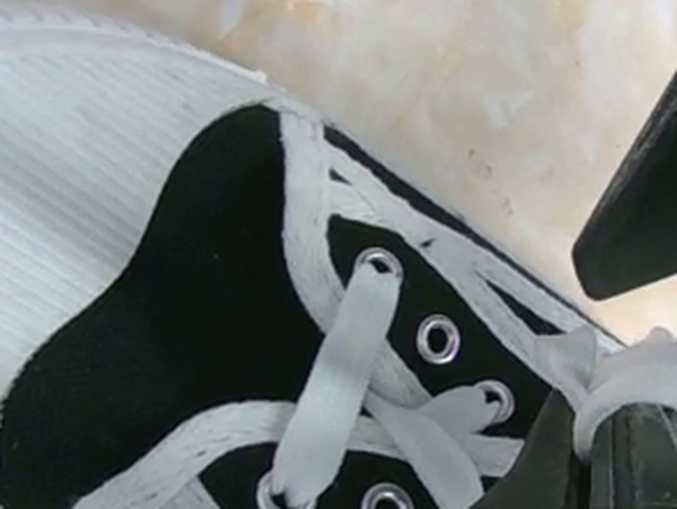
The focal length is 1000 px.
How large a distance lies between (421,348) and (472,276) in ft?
0.057

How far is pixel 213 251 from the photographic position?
0.543ft

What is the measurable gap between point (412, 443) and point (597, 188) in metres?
0.126

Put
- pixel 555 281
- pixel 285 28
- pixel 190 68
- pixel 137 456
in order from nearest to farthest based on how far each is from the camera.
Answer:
pixel 137 456, pixel 190 68, pixel 285 28, pixel 555 281

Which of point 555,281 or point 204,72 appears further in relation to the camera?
point 555,281

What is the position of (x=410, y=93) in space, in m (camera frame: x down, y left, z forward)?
(-0.038, -0.017, 0.240)

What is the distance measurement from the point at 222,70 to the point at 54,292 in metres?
0.049

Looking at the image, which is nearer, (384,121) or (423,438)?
(423,438)

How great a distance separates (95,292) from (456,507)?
2.45 inches

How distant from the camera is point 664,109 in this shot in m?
0.157

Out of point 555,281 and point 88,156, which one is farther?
point 555,281

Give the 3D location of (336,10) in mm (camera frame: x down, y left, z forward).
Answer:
(-55, -1, 235)

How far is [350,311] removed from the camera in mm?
166

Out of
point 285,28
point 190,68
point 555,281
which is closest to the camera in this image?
point 190,68

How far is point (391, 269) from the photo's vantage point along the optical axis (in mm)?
176

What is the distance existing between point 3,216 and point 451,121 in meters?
0.120

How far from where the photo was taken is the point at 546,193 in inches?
9.99

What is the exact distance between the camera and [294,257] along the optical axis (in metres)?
0.168

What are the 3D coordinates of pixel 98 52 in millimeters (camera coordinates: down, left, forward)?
(-31, 35, 166)

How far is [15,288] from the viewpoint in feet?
0.494

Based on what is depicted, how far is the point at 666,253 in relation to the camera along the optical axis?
17.0 cm

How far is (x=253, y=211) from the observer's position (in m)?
0.170
